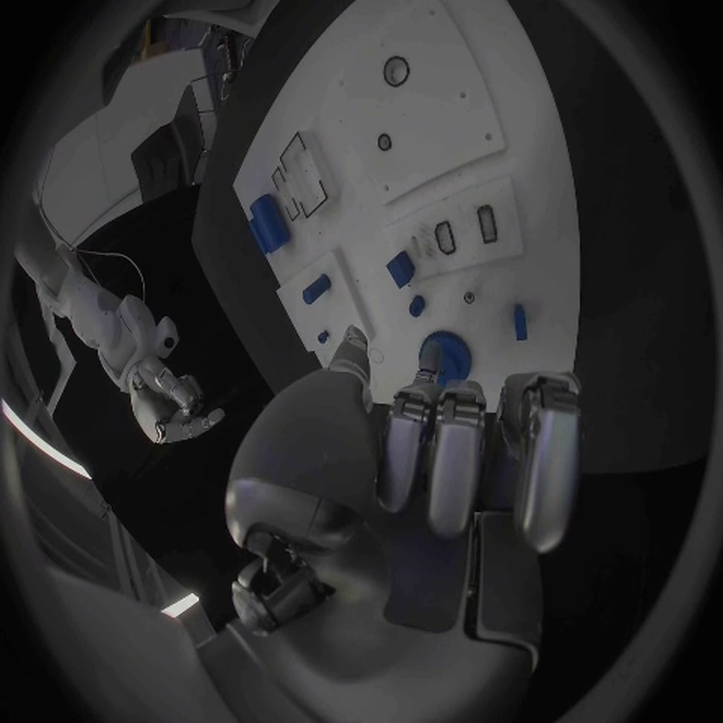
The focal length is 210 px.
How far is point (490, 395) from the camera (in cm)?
22.5
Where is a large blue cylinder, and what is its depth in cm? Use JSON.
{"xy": [265, 225], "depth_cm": 22.5}
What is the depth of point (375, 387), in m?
0.342
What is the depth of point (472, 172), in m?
0.120
